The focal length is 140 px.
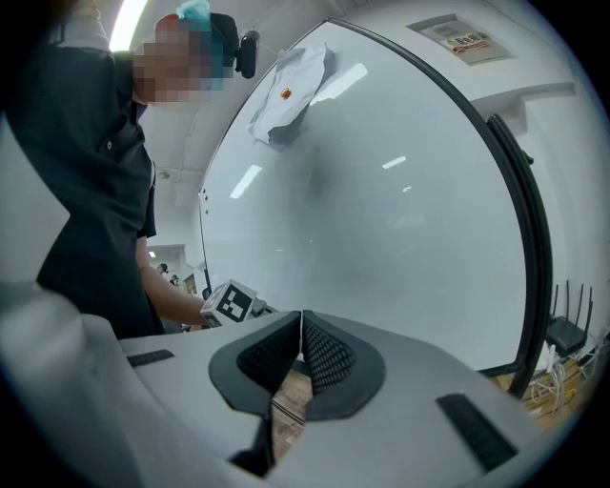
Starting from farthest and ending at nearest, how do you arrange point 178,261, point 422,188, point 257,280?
point 178,261 → point 257,280 → point 422,188

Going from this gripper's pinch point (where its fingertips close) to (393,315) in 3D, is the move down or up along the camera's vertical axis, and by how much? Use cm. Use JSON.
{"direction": "down", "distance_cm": 5.1}

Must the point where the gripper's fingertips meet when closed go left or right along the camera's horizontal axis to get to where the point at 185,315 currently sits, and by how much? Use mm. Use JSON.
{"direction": "left", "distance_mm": 233}

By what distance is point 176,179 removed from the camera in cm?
203.5

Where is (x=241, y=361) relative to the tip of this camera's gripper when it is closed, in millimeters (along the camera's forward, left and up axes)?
(-59, 20, 3)

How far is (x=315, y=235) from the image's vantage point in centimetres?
25.5

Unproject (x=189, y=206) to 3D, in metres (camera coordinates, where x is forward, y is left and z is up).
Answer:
(3.020, 2.952, 0.930)

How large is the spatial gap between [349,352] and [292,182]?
0.290 metres

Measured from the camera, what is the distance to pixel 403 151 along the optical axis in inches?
5.86

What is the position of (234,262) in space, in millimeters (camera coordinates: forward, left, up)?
(498, 261, -72)

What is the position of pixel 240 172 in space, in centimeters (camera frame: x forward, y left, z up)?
(43.1, 21.7, 23.4)

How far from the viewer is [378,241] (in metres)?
0.185

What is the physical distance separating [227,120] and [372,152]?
2287 mm

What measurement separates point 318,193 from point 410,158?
0.149 m

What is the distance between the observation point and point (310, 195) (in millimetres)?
255

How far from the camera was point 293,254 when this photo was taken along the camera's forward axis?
0.966 ft

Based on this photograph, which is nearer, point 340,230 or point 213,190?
point 340,230

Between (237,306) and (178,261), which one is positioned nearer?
(237,306)

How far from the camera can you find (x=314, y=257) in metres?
0.261

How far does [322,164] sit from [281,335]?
0.252 meters

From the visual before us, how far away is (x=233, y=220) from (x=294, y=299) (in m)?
0.362

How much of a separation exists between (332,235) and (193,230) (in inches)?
149.74

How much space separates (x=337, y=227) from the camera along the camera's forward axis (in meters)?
0.225

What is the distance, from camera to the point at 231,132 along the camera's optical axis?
1.630 feet

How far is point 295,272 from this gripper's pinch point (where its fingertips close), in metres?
0.188

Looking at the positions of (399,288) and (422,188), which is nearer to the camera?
(422,188)

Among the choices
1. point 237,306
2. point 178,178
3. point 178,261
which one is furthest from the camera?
point 178,261
